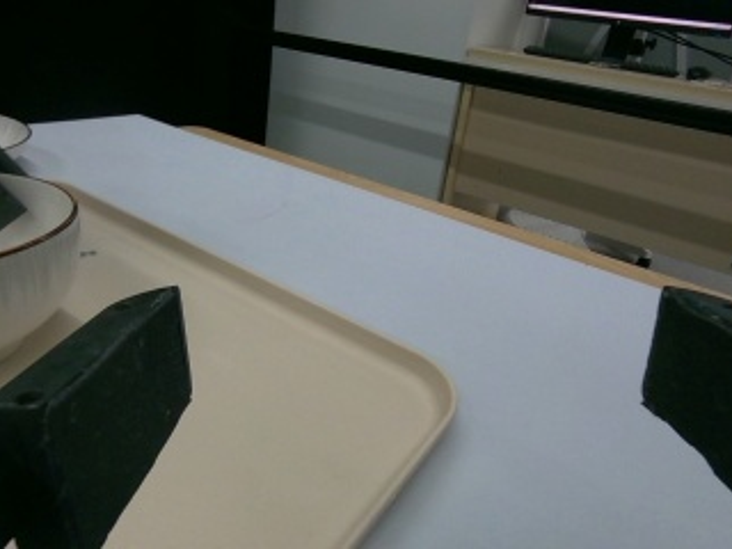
Camera-to-spot at pixel (24, 179) range? Round it. Tell me briefly.
=> About 10in from the camera.
Compute the depth of the tray at pixel (266, 378) in camera coordinates. Round it. Tell me briefly.
=> Close to 9in.
how far between the spot at pixel (250, 495) and the spot at pixel (264, 435)
Round it. Tell me briefly.
=> About 1in.
Estimate how far from the lens the spot at pixel (232, 156) is. Round it. Tell me briefly.
=> 22in.
